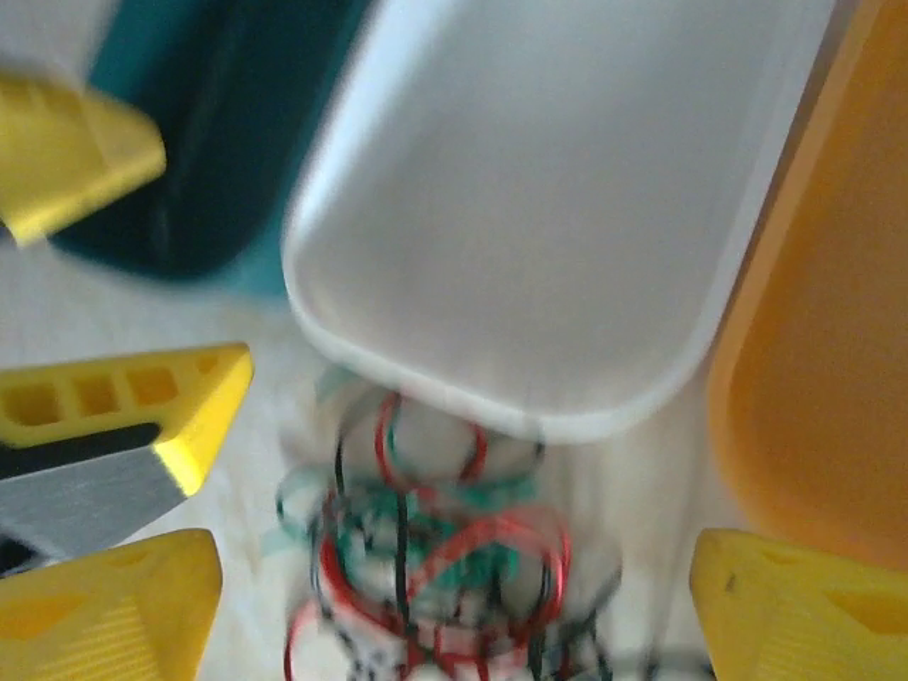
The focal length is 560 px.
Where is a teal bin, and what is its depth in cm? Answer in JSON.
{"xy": [234, 77], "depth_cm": 34.0}
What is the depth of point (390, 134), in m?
0.271
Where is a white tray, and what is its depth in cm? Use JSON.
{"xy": [531, 190], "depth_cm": 25.5}
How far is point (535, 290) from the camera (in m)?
0.246
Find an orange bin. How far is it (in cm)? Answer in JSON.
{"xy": [809, 382], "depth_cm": 20.3}
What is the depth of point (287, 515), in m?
0.271
